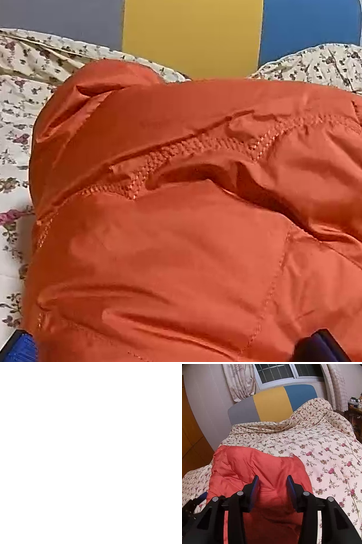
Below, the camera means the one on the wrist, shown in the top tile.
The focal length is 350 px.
In terms of depth, which comes first from the camera: the orange jacket at pixel column 202, row 257 or the headboard at pixel column 173, row 5?
the orange jacket
Which one is less deep in the scene, pixel column 342, row 108 or pixel column 21, row 341?
pixel column 21, row 341
Checking: how far is pixel column 83, row 228 from my camera right now? No need to be exact.
119 mm
How far into the scene is pixel column 184, row 63, counting from the camera? No need to be exact.
907 mm
I want the one farther from the camera, pixel column 113, row 10 or pixel column 351, row 250.
pixel column 113, row 10
How far is pixel column 247, row 175 from where the picture was taken? No need to be exact.
123 mm
How far is the orange jacket at pixel column 202, row 257 from the headboard at pixel column 173, row 5? No need to be exact.
898 mm
